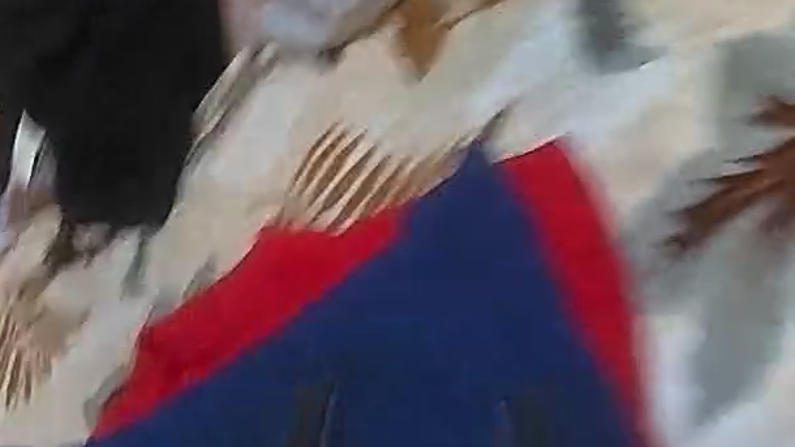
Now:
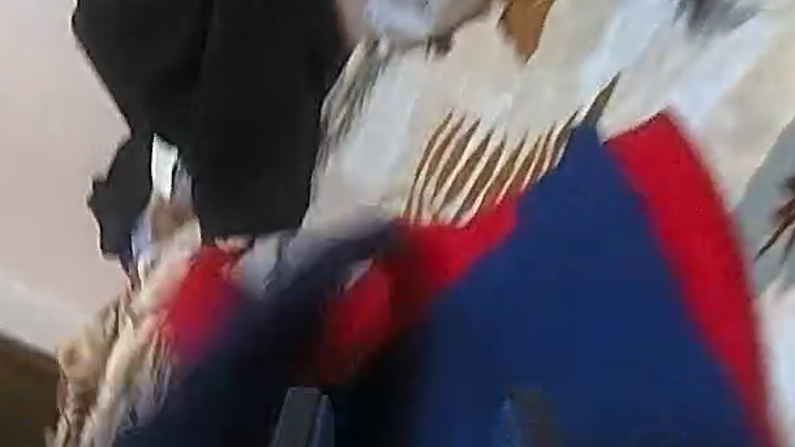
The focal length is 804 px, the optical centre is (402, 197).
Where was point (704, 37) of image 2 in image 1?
[602, 74]
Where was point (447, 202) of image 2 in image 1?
[324, 210]
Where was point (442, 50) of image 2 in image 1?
[332, 62]
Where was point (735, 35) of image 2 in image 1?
[633, 75]
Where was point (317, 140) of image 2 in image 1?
[188, 139]
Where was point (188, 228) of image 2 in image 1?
[47, 215]
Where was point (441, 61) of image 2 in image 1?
[329, 73]
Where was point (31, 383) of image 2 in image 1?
out of view
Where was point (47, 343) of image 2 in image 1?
out of view
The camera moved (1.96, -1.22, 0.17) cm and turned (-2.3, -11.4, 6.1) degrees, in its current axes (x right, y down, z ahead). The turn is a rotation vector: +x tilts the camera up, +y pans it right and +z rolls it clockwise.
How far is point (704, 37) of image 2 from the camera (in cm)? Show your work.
In image 1: (602, 74)
Lens distortion: too large to triangulate
Depth ≈ 29.7 cm
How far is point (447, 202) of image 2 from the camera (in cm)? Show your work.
In image 1: (324, 210)
Lens distortion: small
With the camera's turn undone = (324, 210) rotated by (2.3, 11.4, -6.1) degrees = (484, 177)
Disparity in x = 484 - 447 = 37 px
Pixels from centre = 484 - 402 = 82 px
Depth = (focal length × move right - pixels from centre × move ahead) / disparity = (804 × 1.96 - 82 × 0.17) / 37 = (1575.84 - 13.94) / 37 = 1561.9 / 37 = 42.2 cm
